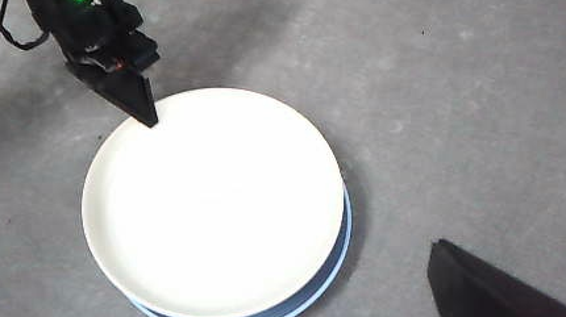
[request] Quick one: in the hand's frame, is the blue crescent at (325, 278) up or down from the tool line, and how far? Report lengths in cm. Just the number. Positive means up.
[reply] -20.0
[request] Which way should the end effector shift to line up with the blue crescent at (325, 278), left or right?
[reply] right
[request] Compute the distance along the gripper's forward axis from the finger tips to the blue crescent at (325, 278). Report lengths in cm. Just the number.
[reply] 26.5
